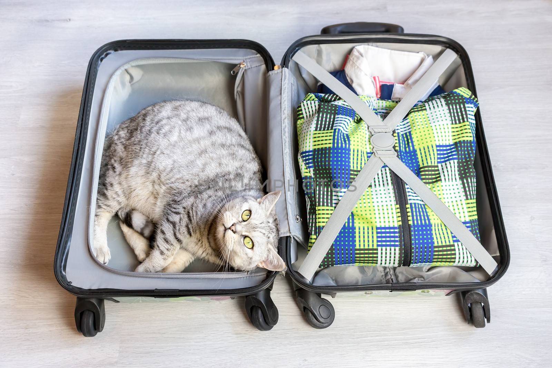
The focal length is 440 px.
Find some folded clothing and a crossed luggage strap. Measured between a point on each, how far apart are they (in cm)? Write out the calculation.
Folded clothing: at (388, 194), depth: about 73.4 cm
Crossed luggage strap: at (389, 159), depth: about 75.0 cm
Gap across the image: about 5.8 cm
Depth gap = 75.0 - 73.4 = 1.6 cm
Straight-line distance = sqrt(gap across the image^2 + depth gap^2) = sqrt(5.8^2 + 1.6^2) = 6.0 cm
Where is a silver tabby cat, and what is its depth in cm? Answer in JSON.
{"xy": [185, 192], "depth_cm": 75.0}
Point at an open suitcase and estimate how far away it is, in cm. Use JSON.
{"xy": [276, 151], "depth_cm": 76.4}
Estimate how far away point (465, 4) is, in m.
1.08
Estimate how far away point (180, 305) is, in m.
0.79
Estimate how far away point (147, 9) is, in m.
1.05
